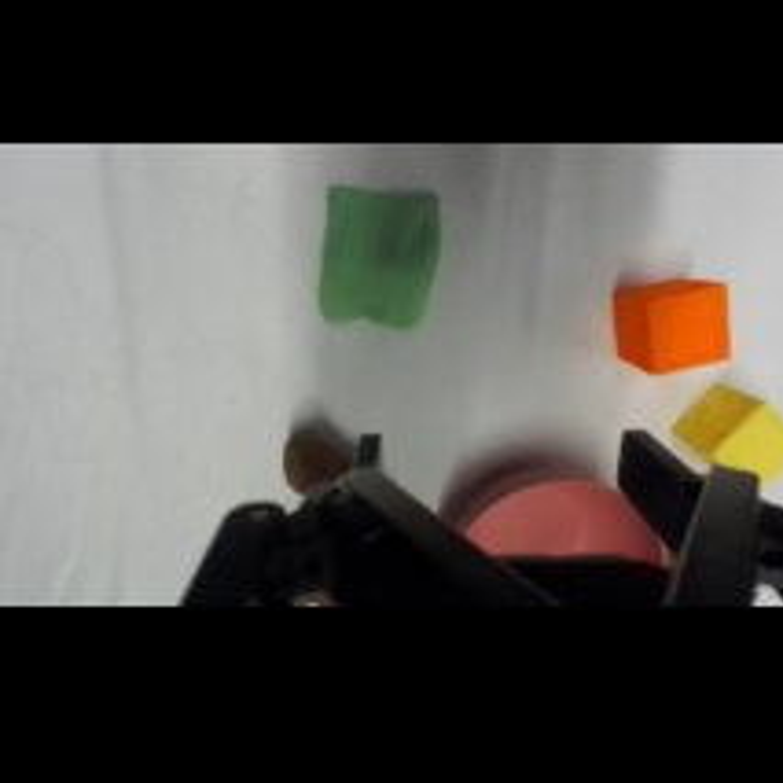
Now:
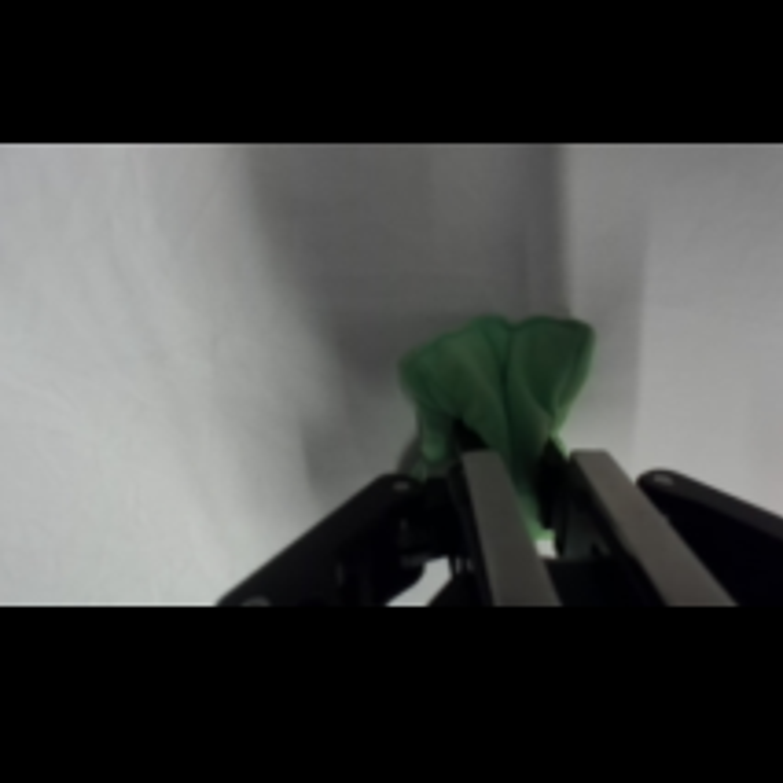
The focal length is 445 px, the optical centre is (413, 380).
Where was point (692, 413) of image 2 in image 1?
[486, 277]
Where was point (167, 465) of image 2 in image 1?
[195, 253]
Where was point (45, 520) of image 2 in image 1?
[115, 275]
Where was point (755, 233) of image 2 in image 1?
[518, 183]
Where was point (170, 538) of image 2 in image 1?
[186, 301]
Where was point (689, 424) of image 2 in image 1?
[484, 283]
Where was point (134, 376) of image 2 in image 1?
[190, 196]
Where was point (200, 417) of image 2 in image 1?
[221, 227]
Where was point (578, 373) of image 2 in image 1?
[416, 222]
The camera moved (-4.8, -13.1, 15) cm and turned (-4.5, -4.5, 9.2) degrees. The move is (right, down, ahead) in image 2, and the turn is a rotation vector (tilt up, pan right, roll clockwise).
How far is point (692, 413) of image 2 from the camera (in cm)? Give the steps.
Match in image 1: (486, 277)
Lens distortion: small
Without the rotation = (486, 277) rotated by (4.5, 4.5, -9.2) degrees = (503, 224)
Disparity in x = 503 - 692 = -189 px
Pixels from centre = 503 - 413 = 90 px
Depth = (focal length × move right - pixels from centre × move ahead) / disparity = (445 × (-4.8) - 90 × 15) / (-189) = (-2136 - 1350) / (-189) = -3486 / (-189) = 18.4 cm
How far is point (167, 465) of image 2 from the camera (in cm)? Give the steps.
Match in image 1: (195, 253)
Lens distortion: small
Without the rotation = (195, 253) rotated by (4.5, 4.5, -9.2) degrees = (213, 253)
Disparity in y = 253 - 465 = -212 px
Pixels from centre = 253 - 380 = -127 px
Depth = (focal length × move down - pixels from centre × move ahead) / disparity = (445 × (-13.1) - (-127) × 15) / (-212) = (-5829.5 - (-1905)) / (-212) = -3924.5 / (-212) = 18.5 cm
